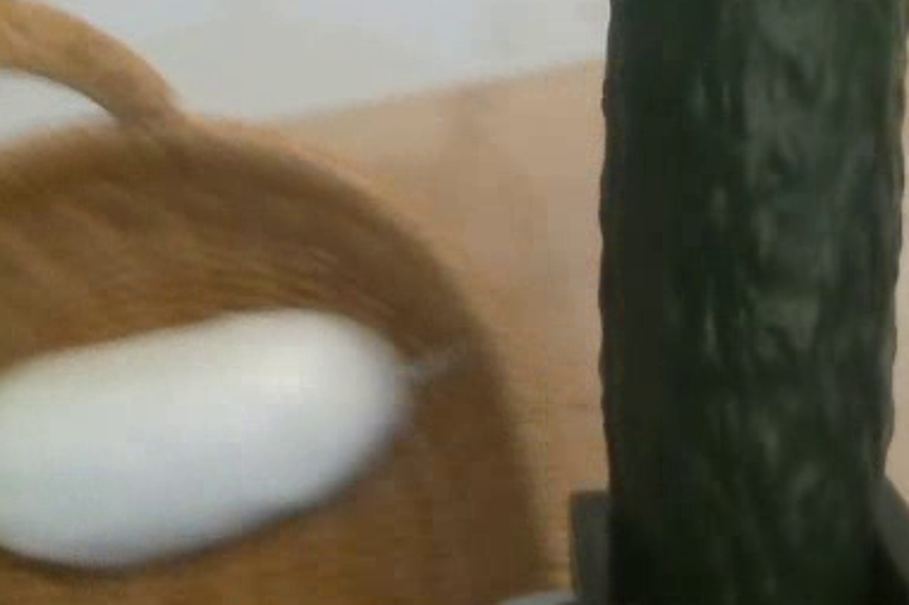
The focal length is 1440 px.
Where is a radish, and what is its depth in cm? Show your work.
Pixel: (163, 436)
Opposite edges: (160, 331), (207, 546)
Span in the image = √((207 - 160)² + (546 - 331)²) = 220 px
Real span ≈ 6.0 cm
Depth = focal length × real span / span in the image = 1440 × 6.0 / 220 = 39.3 cm
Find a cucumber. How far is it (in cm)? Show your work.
Pixel: (759, 283)
Opposite edges: (601, 261), (898, 275)
Span in the image = √((898 - 601)² + (275 - 261)²) = 297 px
Real span ≈ 3.1 cm
Depth = focal length × real span / span in the image = 1440 × 3.1 / 297 = 15.0 cm
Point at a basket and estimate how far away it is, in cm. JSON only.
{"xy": [283, 211], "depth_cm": 39.5}
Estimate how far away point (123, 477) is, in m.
0.38
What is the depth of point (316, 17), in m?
0.47
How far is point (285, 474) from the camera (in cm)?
37.6
